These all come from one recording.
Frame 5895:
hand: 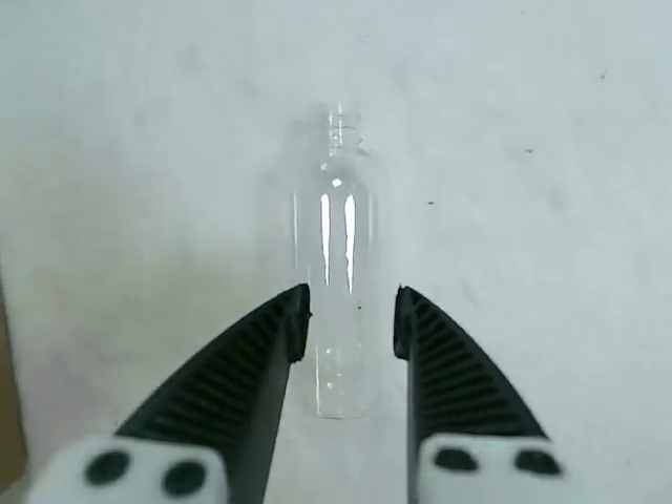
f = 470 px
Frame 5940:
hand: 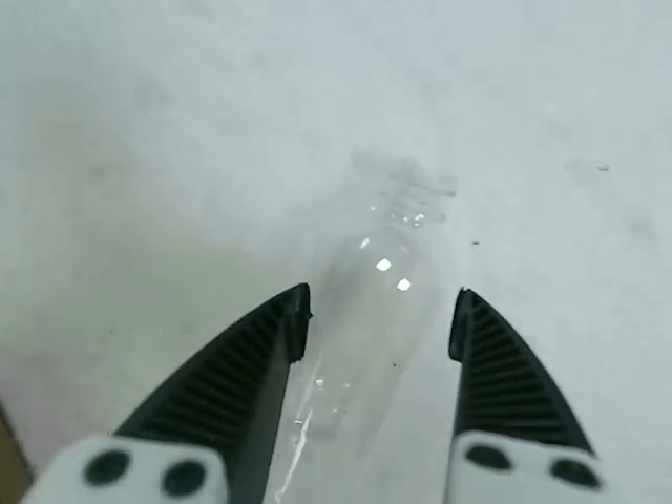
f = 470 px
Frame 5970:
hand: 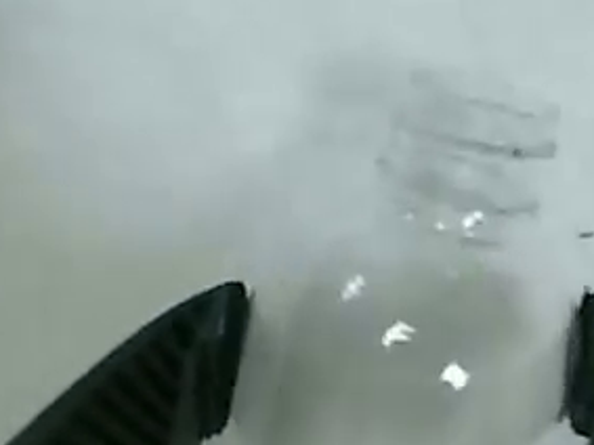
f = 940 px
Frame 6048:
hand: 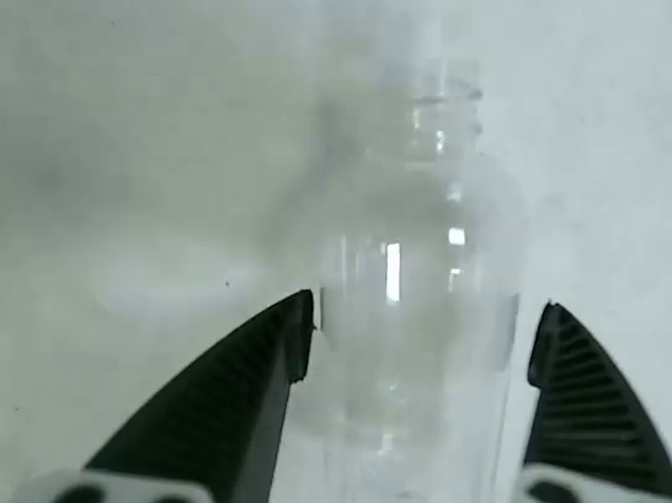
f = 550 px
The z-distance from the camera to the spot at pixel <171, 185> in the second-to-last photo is 14.8 cm.
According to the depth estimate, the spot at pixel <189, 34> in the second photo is 16.0 cm from the camera.
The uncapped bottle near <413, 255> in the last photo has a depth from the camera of 14.4 cm.
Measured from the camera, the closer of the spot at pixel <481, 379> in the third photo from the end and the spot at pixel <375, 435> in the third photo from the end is the spot at pixel <481, 379> in the third photo from the end.
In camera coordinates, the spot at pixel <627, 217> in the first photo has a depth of 20.0 cm.
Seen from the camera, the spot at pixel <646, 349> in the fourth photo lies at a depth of 15.6 cm.
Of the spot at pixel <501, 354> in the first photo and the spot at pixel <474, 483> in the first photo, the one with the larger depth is the spot at pixel <501, 354> in the first photo.
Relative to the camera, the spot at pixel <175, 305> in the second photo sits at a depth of 18.4 cm.
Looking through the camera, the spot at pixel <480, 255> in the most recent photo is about 14.4 cm away.
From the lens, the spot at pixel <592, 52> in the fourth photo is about 13.2 cm away.
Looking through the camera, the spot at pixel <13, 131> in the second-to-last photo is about 15.0 cm away.
